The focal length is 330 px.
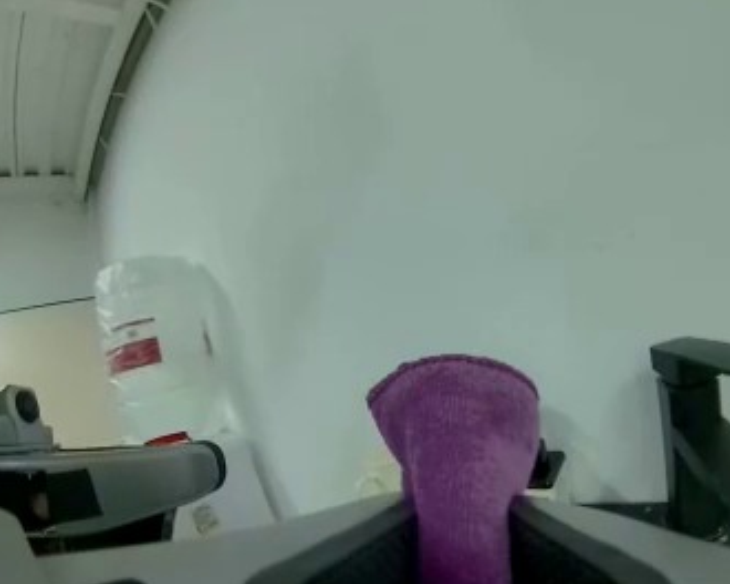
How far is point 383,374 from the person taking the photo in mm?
478

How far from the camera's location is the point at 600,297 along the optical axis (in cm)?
26.9

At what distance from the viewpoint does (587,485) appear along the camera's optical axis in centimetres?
27.9

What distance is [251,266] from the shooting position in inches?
28.30

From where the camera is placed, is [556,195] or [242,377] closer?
[556,195]

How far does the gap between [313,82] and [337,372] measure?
49.6cm

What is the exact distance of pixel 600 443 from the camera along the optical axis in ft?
0.884

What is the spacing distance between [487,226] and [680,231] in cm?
19.9

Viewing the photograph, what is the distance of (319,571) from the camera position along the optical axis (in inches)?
2.08

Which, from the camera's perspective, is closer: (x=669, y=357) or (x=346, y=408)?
(x=669, y=357)

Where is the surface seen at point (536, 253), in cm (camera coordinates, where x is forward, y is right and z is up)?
(31.4, 17.4, 4.4)

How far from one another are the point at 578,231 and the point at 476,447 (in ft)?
0.948

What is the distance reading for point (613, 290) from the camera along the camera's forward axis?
10.22 inches

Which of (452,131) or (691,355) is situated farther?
(452,131)

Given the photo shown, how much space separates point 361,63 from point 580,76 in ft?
1.077

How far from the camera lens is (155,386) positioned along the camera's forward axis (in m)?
0.768

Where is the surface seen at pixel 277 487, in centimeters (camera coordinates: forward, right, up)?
(77.2, -23.9, -47.6)

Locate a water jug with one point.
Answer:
(160, 379)
